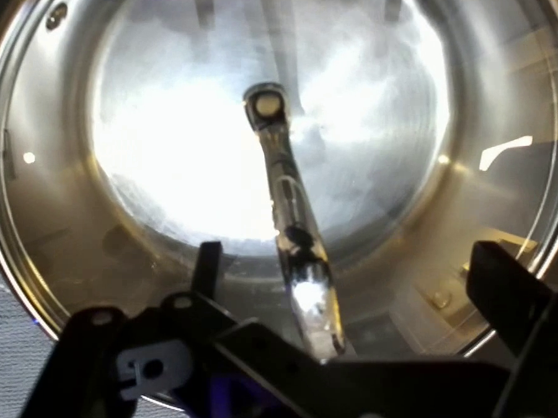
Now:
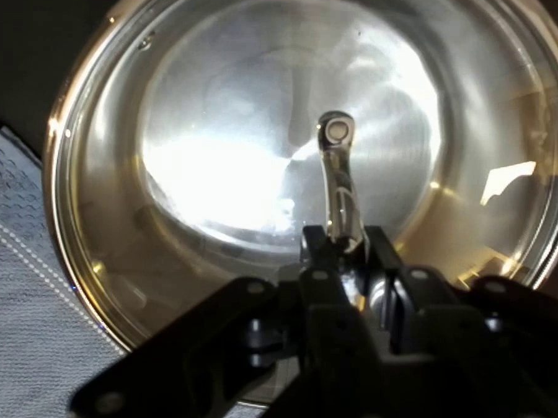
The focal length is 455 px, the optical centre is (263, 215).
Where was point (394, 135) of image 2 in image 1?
[396, 102]
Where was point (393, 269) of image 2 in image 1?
on the gripper
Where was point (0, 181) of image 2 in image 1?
out of view
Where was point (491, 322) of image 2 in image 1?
on the gripper
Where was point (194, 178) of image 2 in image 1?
[167, 173]
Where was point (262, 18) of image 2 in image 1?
out of view
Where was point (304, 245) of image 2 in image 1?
moved
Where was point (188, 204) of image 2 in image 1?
[165, 204]
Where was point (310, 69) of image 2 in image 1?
[290, 33]
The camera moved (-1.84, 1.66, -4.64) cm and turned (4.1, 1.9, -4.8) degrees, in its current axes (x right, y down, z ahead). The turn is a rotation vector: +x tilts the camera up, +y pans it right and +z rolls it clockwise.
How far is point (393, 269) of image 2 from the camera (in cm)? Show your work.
In image 1: it moves with the camera, so can't triangulate
Depth by eye ≈ 13.4 cm
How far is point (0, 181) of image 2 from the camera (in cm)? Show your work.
In image 1: out of view, so can't triangulate
Depth by eye ≈ 32.8 cm
